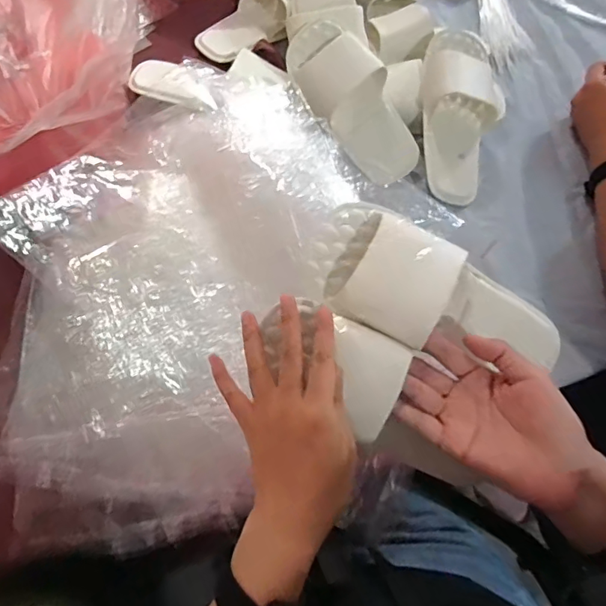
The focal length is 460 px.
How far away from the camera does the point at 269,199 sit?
0.47 m

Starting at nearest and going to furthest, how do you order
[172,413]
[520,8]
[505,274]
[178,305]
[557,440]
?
[557,440] < [172,413] < [178,305] < [505,274] < [520,8]

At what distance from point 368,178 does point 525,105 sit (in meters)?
0.27

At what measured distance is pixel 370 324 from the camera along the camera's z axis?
0.38 metres

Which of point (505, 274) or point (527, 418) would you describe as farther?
point (505, 274)

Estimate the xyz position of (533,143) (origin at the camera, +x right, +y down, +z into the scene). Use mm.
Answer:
(313, -224, 654)

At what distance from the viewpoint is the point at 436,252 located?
1.223 feet

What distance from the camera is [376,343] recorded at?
14.80 inches

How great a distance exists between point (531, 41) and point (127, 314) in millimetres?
713

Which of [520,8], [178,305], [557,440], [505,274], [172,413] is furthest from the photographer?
[520,8]

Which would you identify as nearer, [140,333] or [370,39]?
[140,333]

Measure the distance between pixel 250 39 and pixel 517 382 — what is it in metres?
0.57

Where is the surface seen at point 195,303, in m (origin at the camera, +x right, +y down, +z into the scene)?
(-0.107, -0.002, 0.445)

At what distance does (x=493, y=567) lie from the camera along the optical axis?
0.48m

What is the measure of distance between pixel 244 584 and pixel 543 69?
761mm

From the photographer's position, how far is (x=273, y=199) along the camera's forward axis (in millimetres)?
468

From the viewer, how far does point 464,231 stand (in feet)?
1.98

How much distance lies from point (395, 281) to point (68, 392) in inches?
11.69

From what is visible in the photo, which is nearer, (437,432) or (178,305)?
(437,432)

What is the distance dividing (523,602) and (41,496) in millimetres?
436

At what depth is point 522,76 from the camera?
2.263 feet

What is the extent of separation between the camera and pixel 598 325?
0.59m

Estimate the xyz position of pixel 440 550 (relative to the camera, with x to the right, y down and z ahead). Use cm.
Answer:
(12.6, 22.9, 48.3)
